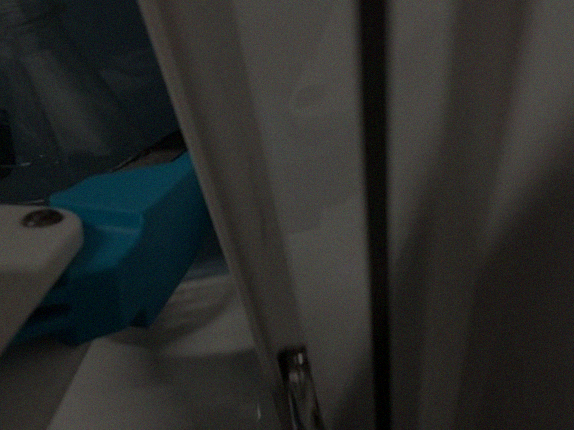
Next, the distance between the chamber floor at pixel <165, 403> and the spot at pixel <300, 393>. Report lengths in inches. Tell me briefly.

Just about 2.8 inches.

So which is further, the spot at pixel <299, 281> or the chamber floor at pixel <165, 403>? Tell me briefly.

The chamber floor at pixel <165, 403> is the farther one.

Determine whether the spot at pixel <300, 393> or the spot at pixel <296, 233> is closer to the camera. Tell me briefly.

The spot at pixel <296, 233> is nearer.

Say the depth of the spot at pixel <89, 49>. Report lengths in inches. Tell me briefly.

Looks like 10.1 inches.

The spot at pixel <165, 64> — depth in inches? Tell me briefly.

I'd estimate 3.0 inches.

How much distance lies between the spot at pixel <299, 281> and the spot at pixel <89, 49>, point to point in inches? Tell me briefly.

It comes to 8.8 inches.

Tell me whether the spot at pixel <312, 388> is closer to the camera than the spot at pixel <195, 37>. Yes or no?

No.

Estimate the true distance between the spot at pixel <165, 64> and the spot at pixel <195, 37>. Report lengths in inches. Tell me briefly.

Roughly 0.3 inches.

